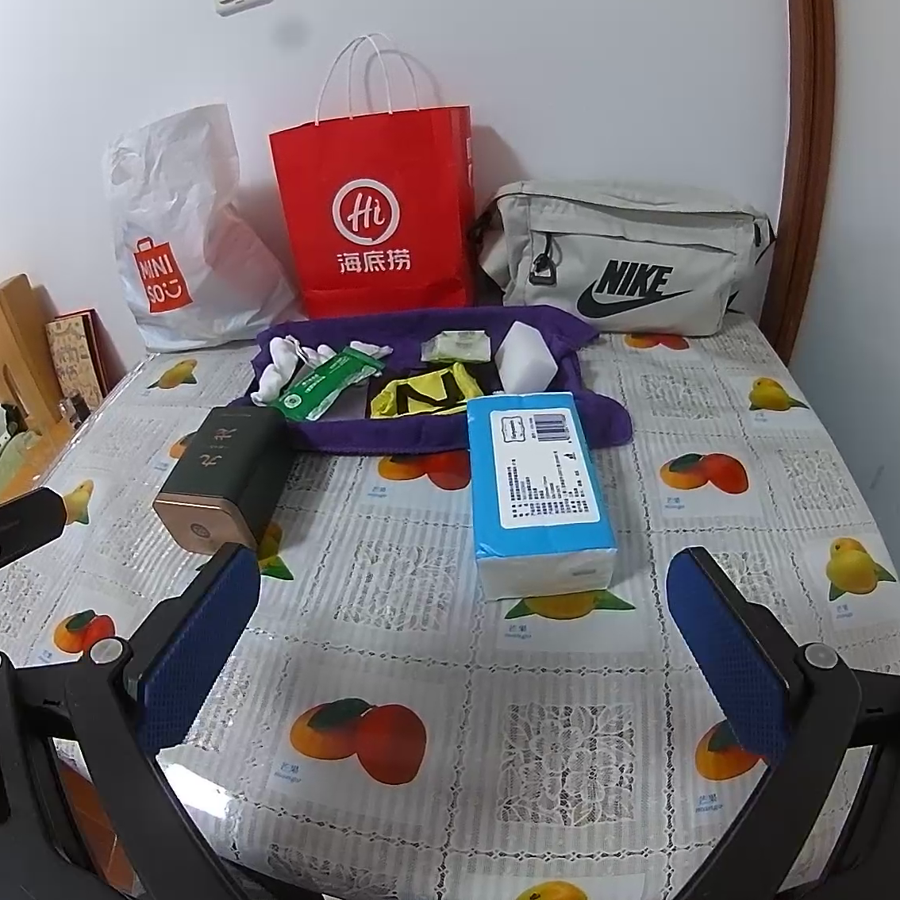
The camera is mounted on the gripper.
Prompt: Which object has the greater depth, the dark green tin at pixel <225, 477> or the green wipes pack at pixel <326, 385>?
(A) the dark green tin (B) the green wipes pack
Response: (B)

Prompt: What's the depth to the white sponge block at pixel <526, 358>?
(A) 20.3 cm (B) 44.4 cm (C) 96.8 cm
Response: (B)

Prompt: 20 cm: is the blue tissue pack at pixel <537, 488> wider than that?
(A) Yes (B) No
Response: (B)

Prompt: Could you work out the distance between the white sponge block at pixel <526, 358> and the green wipes pack at pixel <326, 385>?
(A) 35.6 cm (B) 19.8 cm
Response: (B)

Prompt: Which one is less deep in the scene, the blue tissue pack at pixel <537, 488> or the yellow-black pouch at pixel <423, 394>?
(A) the yellow-black pouch (B) the blue tissue pack
Response: (B)

